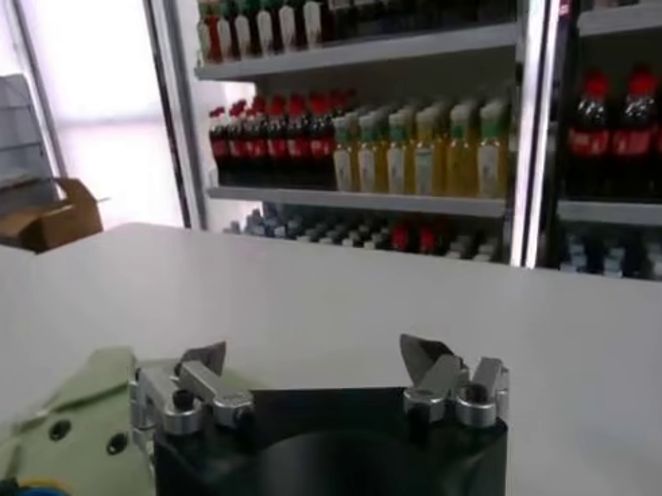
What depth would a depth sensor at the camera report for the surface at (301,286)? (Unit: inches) 20.9 in
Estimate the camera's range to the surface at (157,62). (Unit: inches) 48.2 in
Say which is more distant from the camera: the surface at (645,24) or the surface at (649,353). the surface at (645,24)
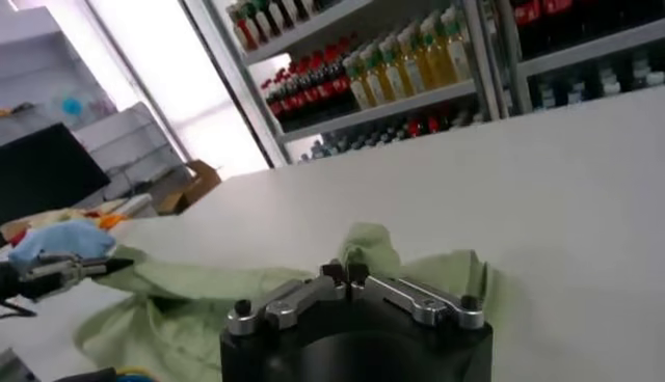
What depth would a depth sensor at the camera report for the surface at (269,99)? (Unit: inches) 57.6 in
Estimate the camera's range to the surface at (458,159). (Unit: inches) 19.9 in
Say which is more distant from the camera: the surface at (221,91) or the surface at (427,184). the surface at (221,91)
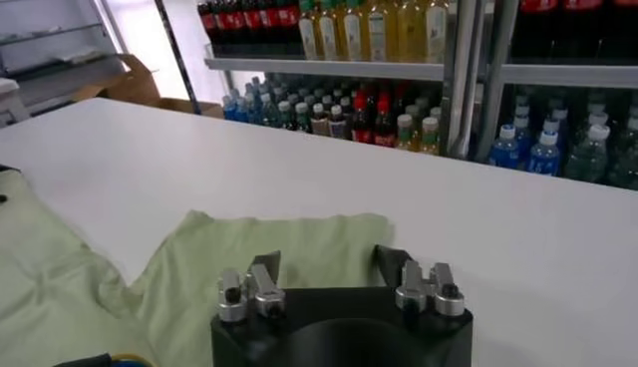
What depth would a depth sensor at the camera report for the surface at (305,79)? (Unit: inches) 48.8 in
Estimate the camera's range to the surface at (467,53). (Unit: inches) 24.3 in
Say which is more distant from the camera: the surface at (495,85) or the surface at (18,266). the surface at (495,85)
